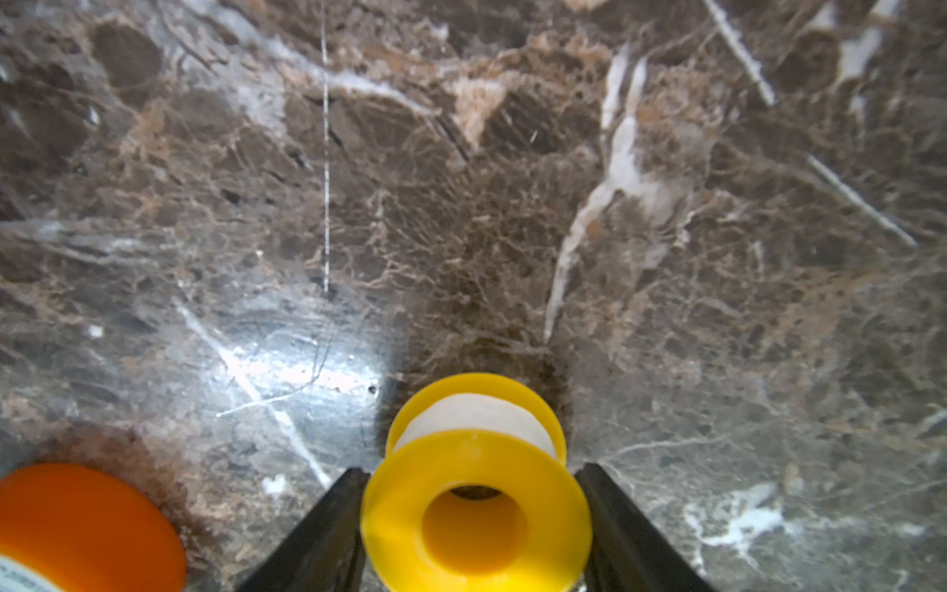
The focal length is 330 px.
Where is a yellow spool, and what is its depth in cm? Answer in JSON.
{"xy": [511, 541], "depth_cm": 8.9}
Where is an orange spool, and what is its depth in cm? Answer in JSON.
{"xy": [87, 537], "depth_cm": 9.7}
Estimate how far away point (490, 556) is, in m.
0.089
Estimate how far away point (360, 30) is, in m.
0.079
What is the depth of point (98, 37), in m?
0.079
